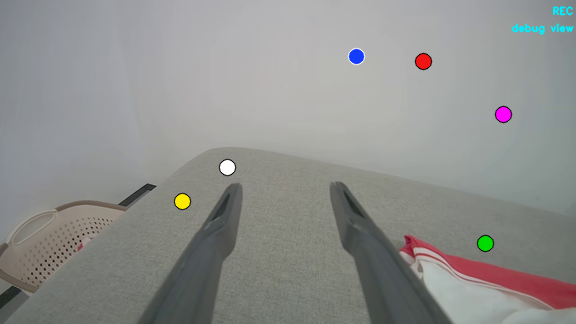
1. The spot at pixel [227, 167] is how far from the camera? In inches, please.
15.7 in
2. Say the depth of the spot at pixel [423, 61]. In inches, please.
16.9 in
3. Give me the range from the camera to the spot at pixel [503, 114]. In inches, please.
16.9 in
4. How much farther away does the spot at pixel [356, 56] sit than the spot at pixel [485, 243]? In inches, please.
7.3 in
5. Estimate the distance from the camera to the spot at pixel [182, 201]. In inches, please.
12.3 in
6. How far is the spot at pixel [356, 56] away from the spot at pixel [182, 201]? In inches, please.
16.8 in
